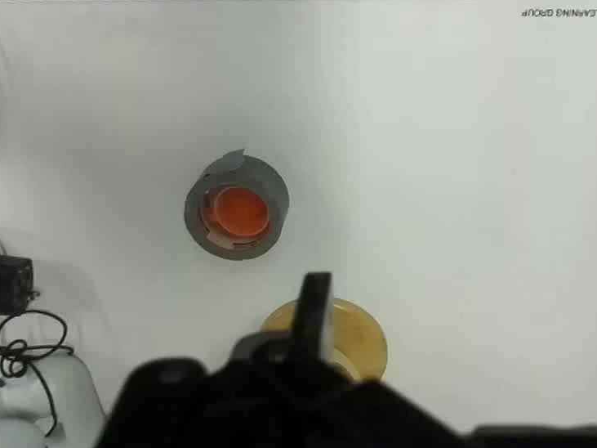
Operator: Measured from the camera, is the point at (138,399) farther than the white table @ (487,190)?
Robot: no
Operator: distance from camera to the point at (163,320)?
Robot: Approximately 77.4 centimeters.
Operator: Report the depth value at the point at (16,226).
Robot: About 74.0 centimeters.
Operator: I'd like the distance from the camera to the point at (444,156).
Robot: I'd estimate 62.2 centimeters.
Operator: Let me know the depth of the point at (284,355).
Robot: I'd say 11.5 centimeters.
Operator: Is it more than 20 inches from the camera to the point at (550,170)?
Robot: yes
